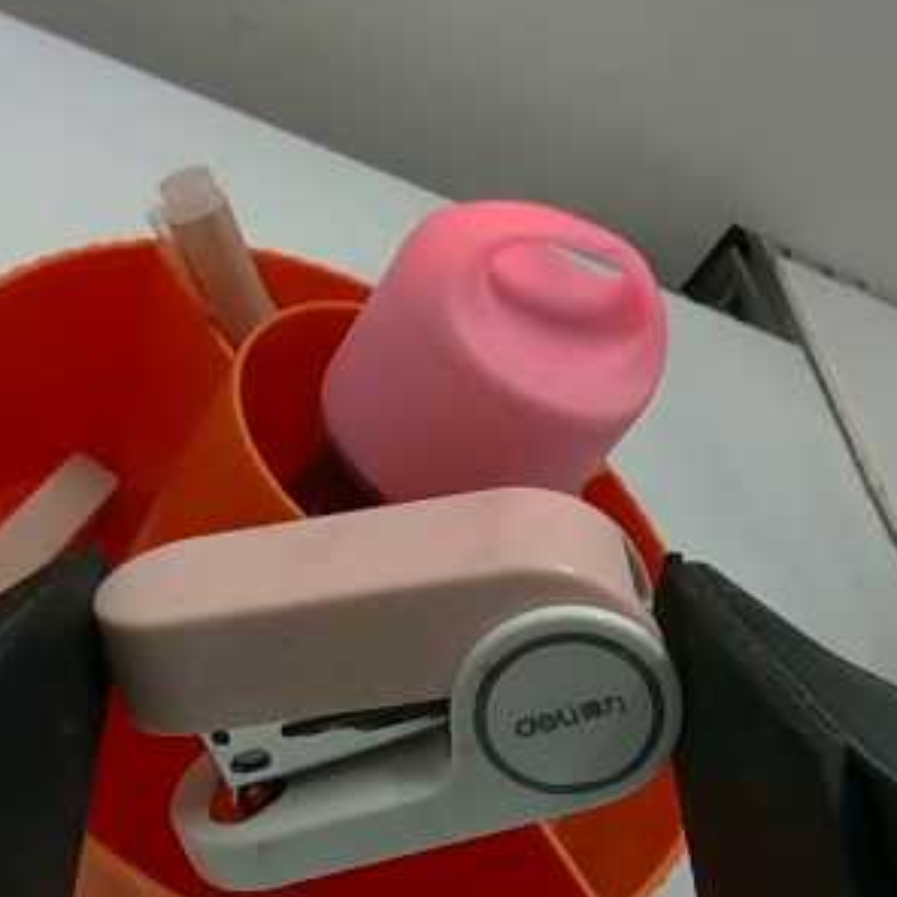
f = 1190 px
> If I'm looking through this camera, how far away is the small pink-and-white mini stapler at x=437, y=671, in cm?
12.9 centimeters
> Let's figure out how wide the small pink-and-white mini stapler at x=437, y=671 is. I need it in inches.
1.5 inches
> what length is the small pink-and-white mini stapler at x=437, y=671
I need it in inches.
2.2 inches
